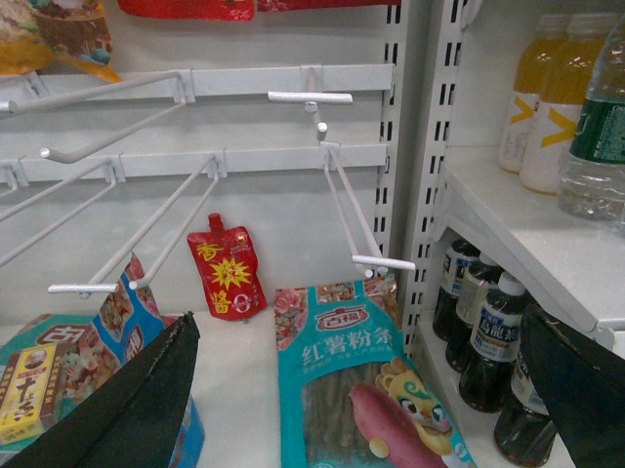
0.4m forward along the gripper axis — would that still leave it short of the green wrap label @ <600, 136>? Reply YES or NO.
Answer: NO.
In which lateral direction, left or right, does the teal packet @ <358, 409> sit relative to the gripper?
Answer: Right.
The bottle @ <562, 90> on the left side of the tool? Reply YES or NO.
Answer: NO.
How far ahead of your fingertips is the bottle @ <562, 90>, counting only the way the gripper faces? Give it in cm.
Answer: 35.4cm.
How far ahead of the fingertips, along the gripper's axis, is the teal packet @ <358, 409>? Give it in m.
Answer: 0.205m.
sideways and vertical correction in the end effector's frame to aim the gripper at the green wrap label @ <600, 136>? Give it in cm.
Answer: Right 25.1cm and down 2.6cm.
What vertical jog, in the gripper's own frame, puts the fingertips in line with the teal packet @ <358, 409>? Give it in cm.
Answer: Down 30.6cm.
